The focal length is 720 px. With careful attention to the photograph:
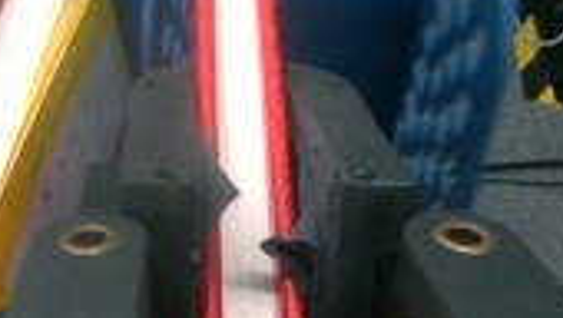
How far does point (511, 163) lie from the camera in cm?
122.8

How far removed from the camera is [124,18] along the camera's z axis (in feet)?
0.852

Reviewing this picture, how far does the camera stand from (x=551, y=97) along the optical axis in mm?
1298

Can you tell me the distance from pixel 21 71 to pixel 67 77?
0.052 ft

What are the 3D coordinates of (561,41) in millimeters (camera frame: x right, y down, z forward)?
(491, -213, 1351)

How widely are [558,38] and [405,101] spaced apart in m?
1.163

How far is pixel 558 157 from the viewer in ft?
4.073

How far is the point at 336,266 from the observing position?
0.265 feet

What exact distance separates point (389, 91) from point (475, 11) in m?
0.113

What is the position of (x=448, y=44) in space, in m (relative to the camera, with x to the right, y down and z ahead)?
(0.048, -0.034, 0.219)

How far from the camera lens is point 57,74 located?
0.692 ft

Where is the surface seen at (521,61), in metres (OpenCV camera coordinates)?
(0.416, -0.176, 1.330)

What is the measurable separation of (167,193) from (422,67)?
0.640 ft

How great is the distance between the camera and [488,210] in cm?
118.6

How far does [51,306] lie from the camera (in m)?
0.061

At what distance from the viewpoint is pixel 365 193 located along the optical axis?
7.8 centimetres
